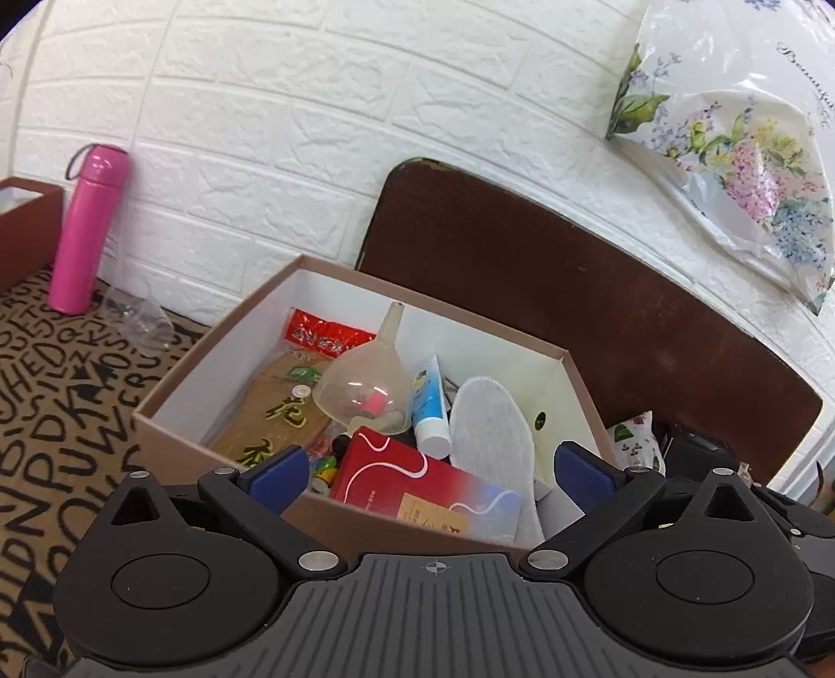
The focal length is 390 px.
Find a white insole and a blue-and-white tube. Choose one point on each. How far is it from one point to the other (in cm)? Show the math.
White insole: pixel (491, 433), depth ~ 33.2 cm
Blue-and-white tube: pixel (431, 412), depth ~ 32.7 cm
Offset across the image ~ 5.6 cm
Depth offset = 33.2 - 32.7 = 0.5 cm
Distance = sqrt(offset across the image**2 + depth offset**2) = sqrt(5.6**2 + 0.5**2) = 5.6 cm
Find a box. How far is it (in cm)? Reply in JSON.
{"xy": [173, 412], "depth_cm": 18.8}
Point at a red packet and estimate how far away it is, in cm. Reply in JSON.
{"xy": [397, 480], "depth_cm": 24.5}
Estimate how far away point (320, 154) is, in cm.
33.6
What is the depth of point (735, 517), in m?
0.066
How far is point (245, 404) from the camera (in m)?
0.296
